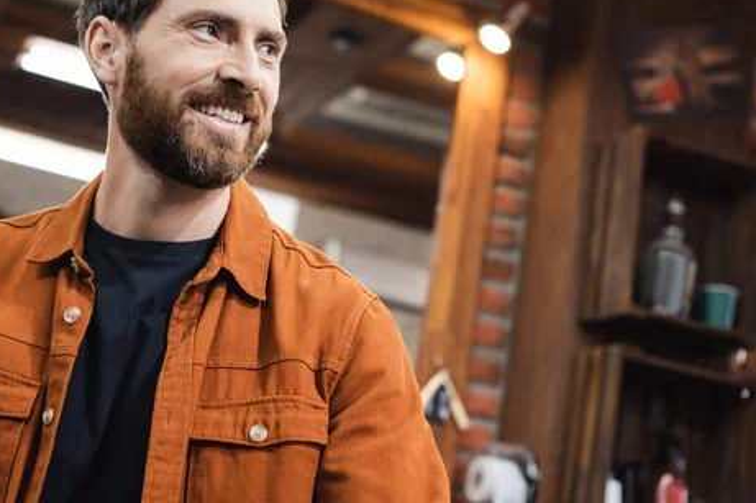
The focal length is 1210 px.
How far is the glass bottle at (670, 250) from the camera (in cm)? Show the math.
Edge pixels: (675, 197), (662, 315)
Physical span ≈ 30.4 cm
Span in the image = sqrt((675 - 662)^2 + (315 - 197)^2) = 119 px
Depth = focal length * physical span / span in the image = 1210 * 30.4 / 119 = 309.1 cm
